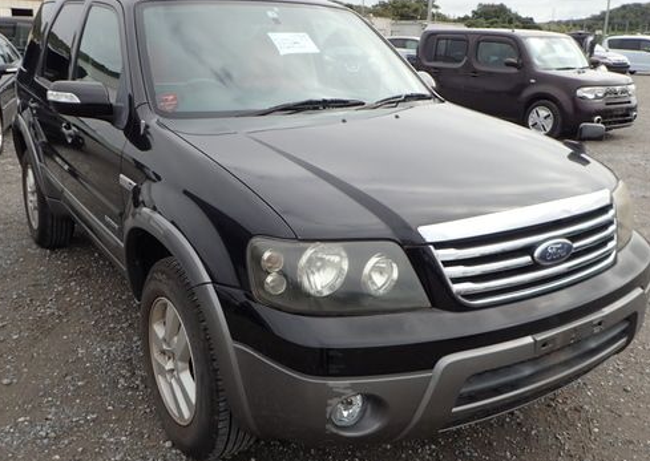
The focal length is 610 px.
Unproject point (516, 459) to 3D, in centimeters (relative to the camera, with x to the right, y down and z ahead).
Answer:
(75, 89, 246)

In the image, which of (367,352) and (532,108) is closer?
(367,352)

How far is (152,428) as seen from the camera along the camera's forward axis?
8.37 feet

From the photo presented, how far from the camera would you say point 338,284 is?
1.80 metres

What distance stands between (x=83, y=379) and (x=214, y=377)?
1184 mm

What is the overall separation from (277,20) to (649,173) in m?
6.10

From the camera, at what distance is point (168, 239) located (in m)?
2.13

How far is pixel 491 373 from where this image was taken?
1930 millimetres

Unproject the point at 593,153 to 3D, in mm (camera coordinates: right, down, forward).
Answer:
(3823, -1103, 8844)

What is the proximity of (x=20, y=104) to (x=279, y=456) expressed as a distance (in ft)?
10.7

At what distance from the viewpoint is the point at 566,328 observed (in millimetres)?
2033

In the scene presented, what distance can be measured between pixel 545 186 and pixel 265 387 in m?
1.18

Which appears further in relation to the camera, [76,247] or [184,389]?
[76,247]

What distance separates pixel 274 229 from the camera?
1.81 m

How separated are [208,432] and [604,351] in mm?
1430

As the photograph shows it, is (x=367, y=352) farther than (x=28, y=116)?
No

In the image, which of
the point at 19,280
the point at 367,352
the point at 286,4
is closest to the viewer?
the point at 367,352

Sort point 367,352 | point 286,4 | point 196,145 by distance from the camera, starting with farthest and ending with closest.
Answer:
1. point 286,4
2. point 196,145
3. point 367,352

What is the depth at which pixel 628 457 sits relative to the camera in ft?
8.16

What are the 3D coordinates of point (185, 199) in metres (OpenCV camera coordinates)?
(-0.49, -0.11, 2.12)

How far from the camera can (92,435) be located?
98.6 inches

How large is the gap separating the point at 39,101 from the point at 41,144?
270 mm

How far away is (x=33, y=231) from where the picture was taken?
14.8 ft
